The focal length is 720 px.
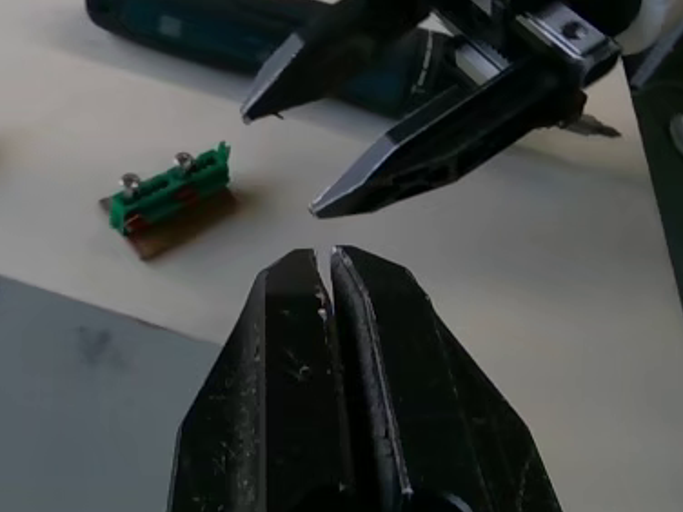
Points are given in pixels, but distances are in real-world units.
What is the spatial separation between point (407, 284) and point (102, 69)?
0.794 feet

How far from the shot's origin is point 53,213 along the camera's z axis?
0.24 meters

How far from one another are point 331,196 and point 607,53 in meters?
0.08

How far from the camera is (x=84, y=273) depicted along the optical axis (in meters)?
0.23

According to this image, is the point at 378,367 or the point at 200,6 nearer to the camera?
the point at 378,367

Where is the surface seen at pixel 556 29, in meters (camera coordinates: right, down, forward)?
(0.059, -0.063, 0.201)

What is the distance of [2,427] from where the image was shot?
13.6cm

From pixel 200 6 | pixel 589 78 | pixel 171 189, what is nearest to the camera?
pixel 589 78

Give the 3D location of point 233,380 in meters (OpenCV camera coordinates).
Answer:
(-0.011, 0.012, 0.071)

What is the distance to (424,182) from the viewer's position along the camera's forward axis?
0.660ft

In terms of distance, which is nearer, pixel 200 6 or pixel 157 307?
pixel 157 307

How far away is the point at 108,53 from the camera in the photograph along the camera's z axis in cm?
29.2

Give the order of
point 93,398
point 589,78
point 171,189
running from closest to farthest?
point 93,398 < point 589,78 < point 171,189

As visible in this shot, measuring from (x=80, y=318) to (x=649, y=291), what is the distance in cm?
22.2

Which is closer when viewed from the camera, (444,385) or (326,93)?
(444,385)

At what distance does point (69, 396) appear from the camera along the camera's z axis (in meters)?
0.14

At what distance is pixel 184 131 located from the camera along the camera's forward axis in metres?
0.28

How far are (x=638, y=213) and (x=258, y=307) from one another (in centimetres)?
28.1

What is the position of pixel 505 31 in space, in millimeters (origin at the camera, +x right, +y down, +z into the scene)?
(48, -65, 211)

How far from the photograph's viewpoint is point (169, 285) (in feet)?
0.77

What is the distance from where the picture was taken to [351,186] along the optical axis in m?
0.20

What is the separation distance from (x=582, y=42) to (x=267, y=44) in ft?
0.43

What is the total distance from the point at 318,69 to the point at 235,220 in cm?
6.2
